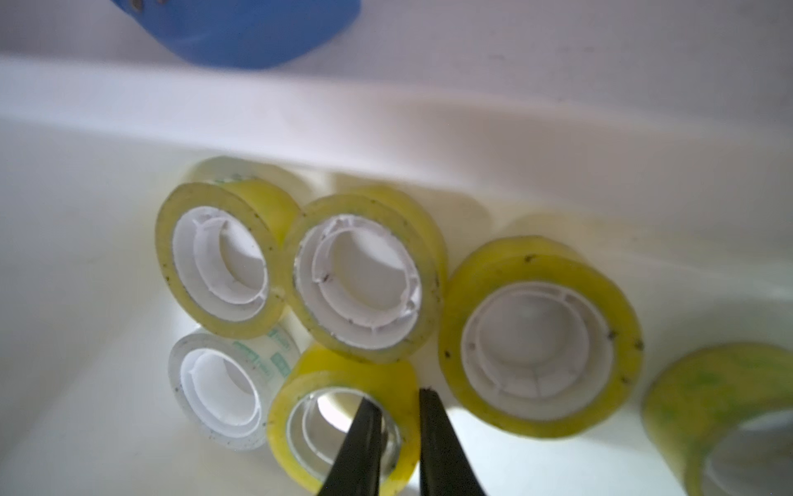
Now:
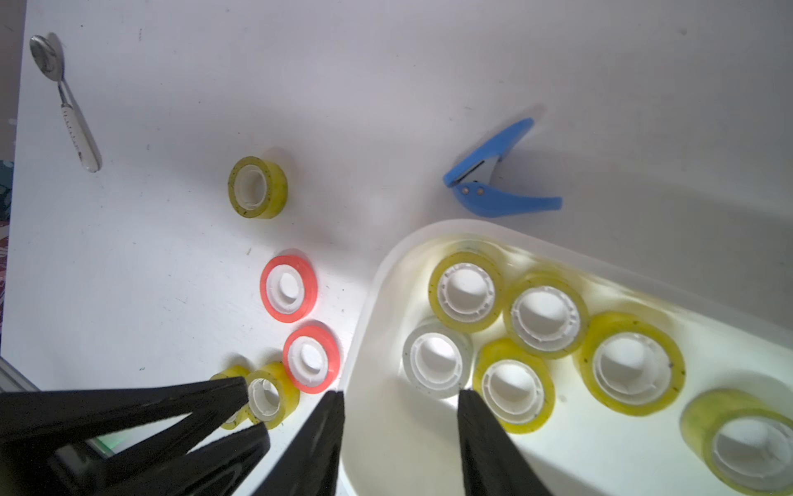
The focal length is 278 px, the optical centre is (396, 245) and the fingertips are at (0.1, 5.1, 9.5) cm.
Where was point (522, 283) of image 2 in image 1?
[296, 222]
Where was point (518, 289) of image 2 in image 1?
[294, 235]
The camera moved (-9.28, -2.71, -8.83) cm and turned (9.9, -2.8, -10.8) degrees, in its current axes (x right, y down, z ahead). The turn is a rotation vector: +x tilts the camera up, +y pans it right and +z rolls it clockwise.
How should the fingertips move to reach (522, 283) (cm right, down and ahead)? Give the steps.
Match in image 1: (296, 222)
Lens distortion: small
Without the rotation = (296, 222) rotated by (-9.9, 2.8, 10.8) degrees = (313, 253)
Disparity in x = 313 - 522 = -209 px
Pixels from centre = 313 - 396 = -83 px
Depth = (focal length × move right - pixels from centre × move ahead) / disparity = (278 × (-9.28) - (-83) × (-8.83)) / (-209) = (-2579.84 - 732.89) / (-209) = -3312.73 / (-209) = 15.9 cm
Right of the camera ≈ 7.2 cm
Down from the camera ≈ 2.0 cm
From the fingertips = (right, down, depth) - fingertips = (7.2, 2.0, 15.9) - (0.1, 5.1, 9.5) = (7.1, -3.1, 6.4) cm
Between the fingers? no
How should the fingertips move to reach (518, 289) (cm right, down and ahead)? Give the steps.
Match in image 1: (294, 235)
Lens distortion: small
Without the rotation = (294, 235) rotated by (-9.9, 2.8, 10.8) degrees = (308, 265)
Disparity in x = 308 - 518 = -210 px
Pixels from centre = 308 - 396 = -88 px
Depth = (focal length × move right - pixels from centre × move ahead) / disparity = (278 × (-9.28) - (-88) × (-8.83)) / (-210) = (-2579.84 - 777.04) / (-210) = -3356.88 / (-210) = 16.0 cm
Right of the camera ≈ 7.1 cm
Down from the camera ≈ 2.3 cm
From the fingertips = (right, down, depth) - fingertips = (7.1, 2.3, 16.0) - (0.1, 5.1, 9.5) = (7.0, -2.8, 6.5) cm
Between the fingers? no
